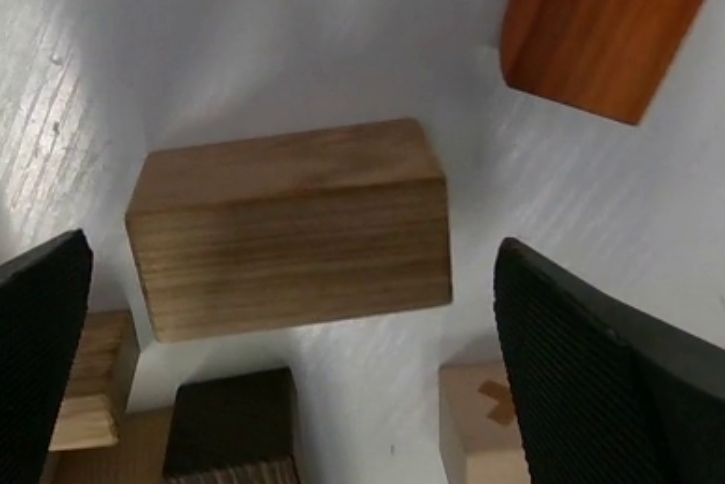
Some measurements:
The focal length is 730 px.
Question: To tow the dark brown cuboid at column 245, row 483 further from the centre of the photo, which side of it should the rope be tied to, right or left?
Answer: Left.

Question: From which side should air be blown at the dark brown cuboid at column 245, row 483 to move it toward the photo's middle, left or right?
Answer: Left.

